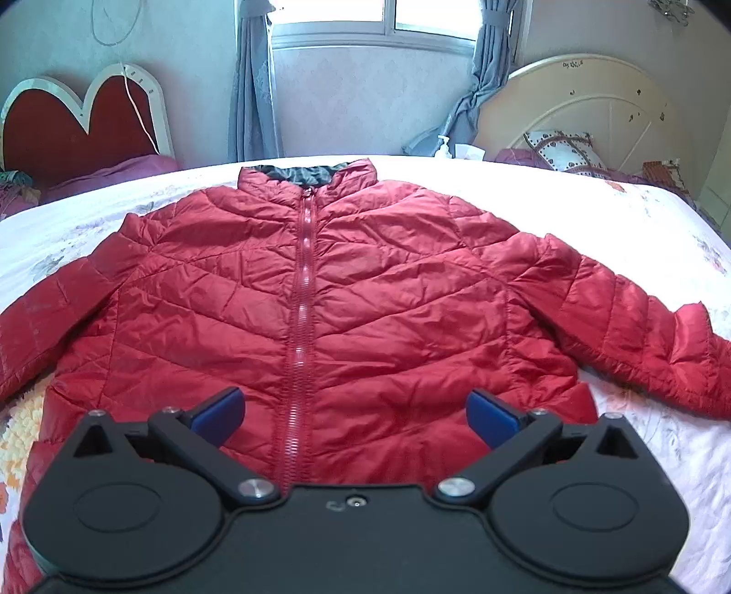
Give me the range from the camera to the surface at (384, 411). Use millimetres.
209mm.
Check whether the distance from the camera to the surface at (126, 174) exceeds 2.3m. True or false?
False.
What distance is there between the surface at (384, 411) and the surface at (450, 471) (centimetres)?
5.6cm.
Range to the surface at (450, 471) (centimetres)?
18.2cm.
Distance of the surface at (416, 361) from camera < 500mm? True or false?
True.
